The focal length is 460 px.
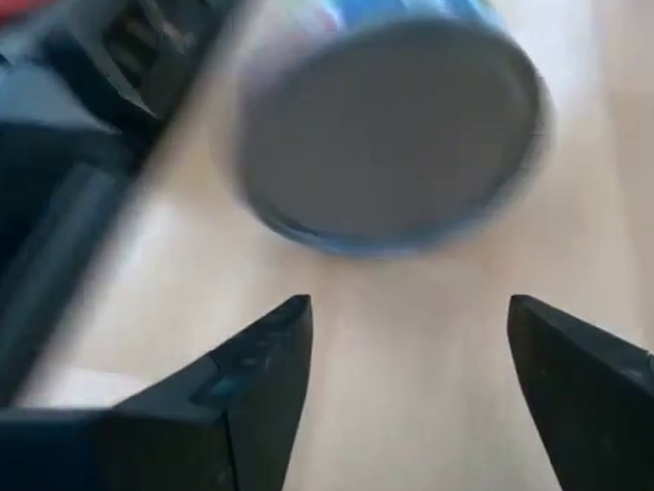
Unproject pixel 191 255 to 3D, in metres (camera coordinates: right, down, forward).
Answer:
(-0.051, 0.004, 0.180)

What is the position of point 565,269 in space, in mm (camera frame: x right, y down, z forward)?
(78, 8, 145)

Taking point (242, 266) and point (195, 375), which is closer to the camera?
point (195, 375)

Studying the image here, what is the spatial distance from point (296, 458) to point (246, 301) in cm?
5.5

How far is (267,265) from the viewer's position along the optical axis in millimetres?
170

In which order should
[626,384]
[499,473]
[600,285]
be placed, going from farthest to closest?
[600,285], [499,473], [626,384]

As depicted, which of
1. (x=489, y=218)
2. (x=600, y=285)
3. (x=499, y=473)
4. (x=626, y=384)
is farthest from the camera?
(x=489, y=218)

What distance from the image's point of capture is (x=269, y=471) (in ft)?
0.25

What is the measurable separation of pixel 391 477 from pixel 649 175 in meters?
0.14

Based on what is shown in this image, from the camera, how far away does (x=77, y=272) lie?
7.26 inches

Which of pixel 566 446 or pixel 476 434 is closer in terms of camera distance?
pixel 566 446

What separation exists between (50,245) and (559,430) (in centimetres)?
18.7

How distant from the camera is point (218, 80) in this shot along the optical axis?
23.8 cm

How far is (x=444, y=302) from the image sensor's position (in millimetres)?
149

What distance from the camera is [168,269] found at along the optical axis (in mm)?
178

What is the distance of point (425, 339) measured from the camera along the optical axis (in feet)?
0.47

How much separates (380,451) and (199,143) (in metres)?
0.15

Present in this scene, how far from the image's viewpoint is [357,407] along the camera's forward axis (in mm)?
136

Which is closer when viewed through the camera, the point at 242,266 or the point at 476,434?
the point at 476,434

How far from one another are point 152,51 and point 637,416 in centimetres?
22.7

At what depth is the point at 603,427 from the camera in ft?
0.22

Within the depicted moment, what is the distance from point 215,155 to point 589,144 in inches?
6.08

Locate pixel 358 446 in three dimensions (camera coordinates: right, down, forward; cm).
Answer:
(0.9, 5.6, 13.1)
